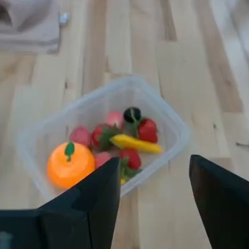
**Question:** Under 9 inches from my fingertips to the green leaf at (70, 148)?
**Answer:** Yes.

